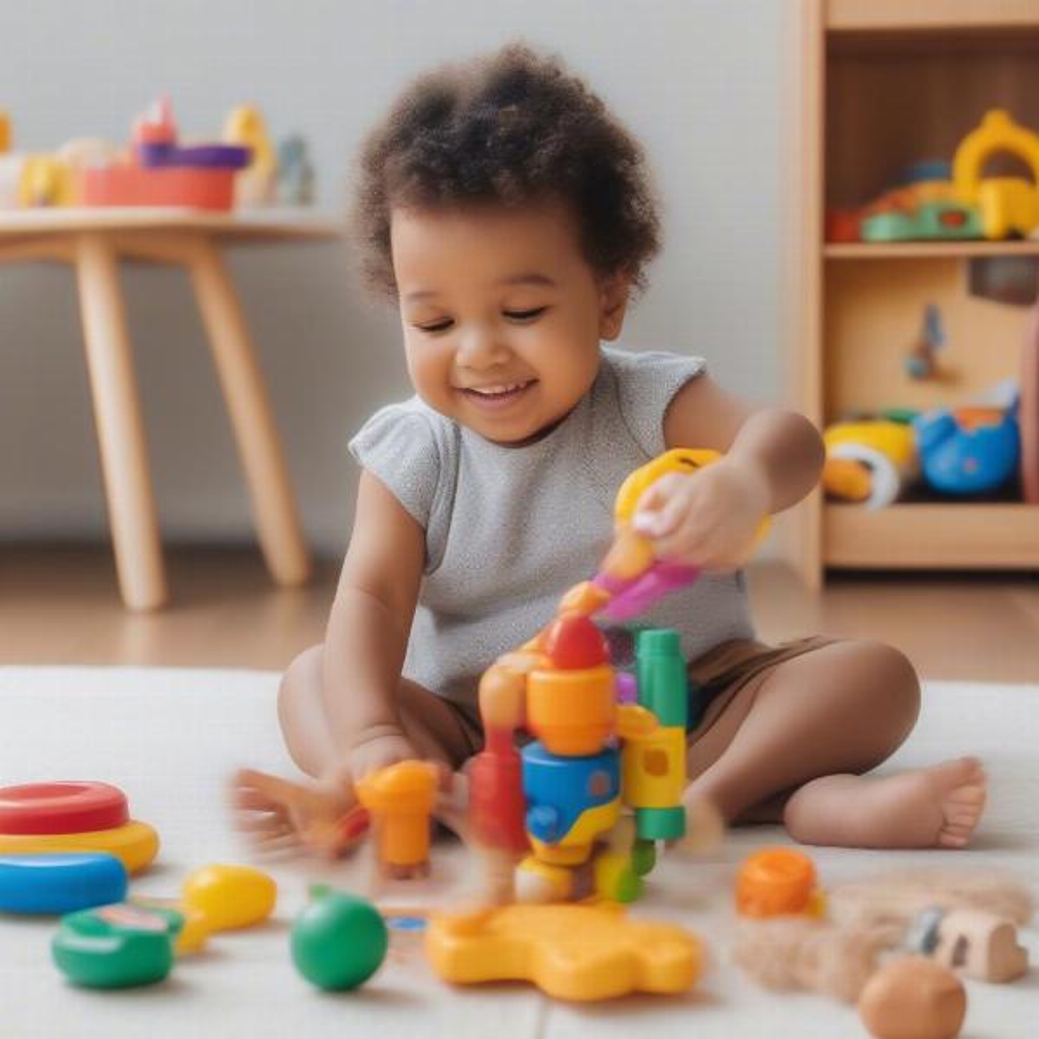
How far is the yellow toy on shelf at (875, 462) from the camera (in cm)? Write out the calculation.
Edge pixels: (825, 464), (916, 464)
Actual span ≈ 10.0 cm
Span in the image = 916 − 825 = 91 px
Focal length ≈ 2860 px
Distance = focal length × actual span / span in the image = 2860 × 10.0 / 91 = 314.3 cm
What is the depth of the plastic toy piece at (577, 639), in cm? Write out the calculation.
Edge pixels: (544, 647), (608, 647)
Actual span ≈ 3.2 cm
Span in the image = 608 − 544 = 64 px
Distance = focal length × actual span / span in the image = 2860 × 3.2 / 64 = 143.0 cm
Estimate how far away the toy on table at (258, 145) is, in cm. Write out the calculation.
Edge pixels: (241, 104), (261, 205)
Actual span ≈ 11.9 cm
Span in the image = √((261 − 241)² + (205 − 104)²) = 103 px
Distance = focal length × actual span / span in the image = 2860 × 11.9 / 103 = 330.4 cm
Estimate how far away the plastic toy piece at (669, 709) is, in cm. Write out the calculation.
Edge pixels: (660, 628), (653, 843)
Actual span ≈ 11.0 cm
Span in the image = √((660 − 653)² + (843 − 628)²) = 215 px
Distance = focal length × actual span / span in the image = 2860 × 11.0 / 215 = 146.3 cm
